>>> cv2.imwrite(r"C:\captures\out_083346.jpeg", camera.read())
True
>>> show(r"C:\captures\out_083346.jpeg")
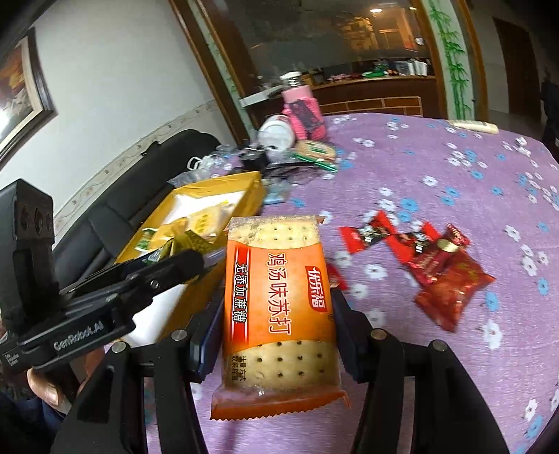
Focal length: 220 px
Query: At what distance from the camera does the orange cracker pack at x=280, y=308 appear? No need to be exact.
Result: Approx. 100mm.
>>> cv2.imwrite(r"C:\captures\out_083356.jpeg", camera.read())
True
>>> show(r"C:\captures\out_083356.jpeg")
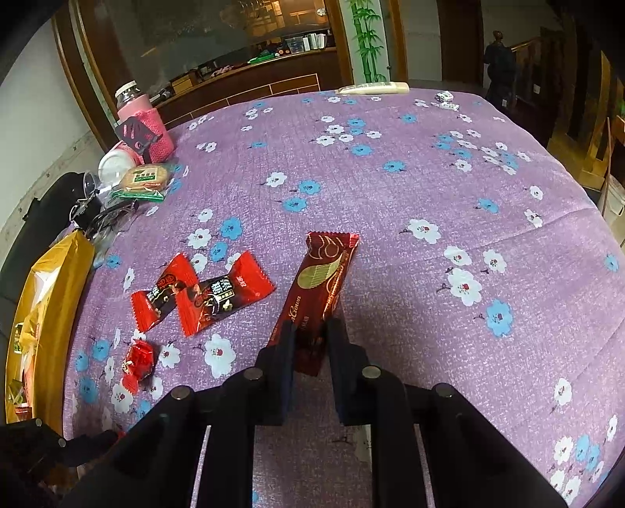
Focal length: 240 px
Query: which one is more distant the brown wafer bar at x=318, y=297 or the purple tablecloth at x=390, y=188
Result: The purple tablecloth.
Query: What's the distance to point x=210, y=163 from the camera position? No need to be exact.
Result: Approx. 285mm.
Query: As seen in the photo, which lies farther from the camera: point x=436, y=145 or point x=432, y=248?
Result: Point x=436, y=145.
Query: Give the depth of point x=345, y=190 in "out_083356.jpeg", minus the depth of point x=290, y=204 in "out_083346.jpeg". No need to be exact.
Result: -128mm.
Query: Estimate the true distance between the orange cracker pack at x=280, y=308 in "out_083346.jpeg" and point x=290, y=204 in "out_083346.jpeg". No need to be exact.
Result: Approx. 238mm.
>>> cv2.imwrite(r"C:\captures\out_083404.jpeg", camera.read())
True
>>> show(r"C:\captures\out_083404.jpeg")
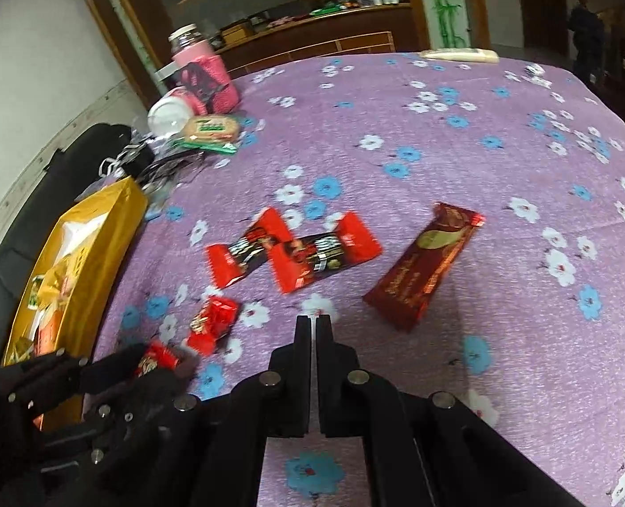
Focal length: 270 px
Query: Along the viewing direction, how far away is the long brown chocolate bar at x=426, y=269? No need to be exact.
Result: Approx. 141mm.
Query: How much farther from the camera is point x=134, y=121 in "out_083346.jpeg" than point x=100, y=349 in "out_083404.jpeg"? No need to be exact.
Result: 954mm.
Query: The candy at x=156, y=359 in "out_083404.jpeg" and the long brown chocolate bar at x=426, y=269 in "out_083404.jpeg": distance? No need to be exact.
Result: Approx. 165mm.
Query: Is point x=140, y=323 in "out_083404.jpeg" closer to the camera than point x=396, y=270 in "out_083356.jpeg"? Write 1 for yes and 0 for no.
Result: 0
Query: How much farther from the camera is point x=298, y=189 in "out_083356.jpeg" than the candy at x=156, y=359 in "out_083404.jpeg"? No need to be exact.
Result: 75mm.
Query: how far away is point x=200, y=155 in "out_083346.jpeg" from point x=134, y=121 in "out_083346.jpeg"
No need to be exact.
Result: Approx. 589mm.
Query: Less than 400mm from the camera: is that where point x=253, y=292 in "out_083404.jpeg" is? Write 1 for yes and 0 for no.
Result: 1
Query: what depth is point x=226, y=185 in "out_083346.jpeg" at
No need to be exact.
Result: Approx. 390mm.
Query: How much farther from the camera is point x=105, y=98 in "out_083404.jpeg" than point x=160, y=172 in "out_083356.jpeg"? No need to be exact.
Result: 815mm.
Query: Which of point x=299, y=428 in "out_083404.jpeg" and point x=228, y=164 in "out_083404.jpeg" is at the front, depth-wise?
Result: Point x=299, y=428 in "out_083404.jpeg".
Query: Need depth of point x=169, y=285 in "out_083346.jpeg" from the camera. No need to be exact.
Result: Approx. 118mm.
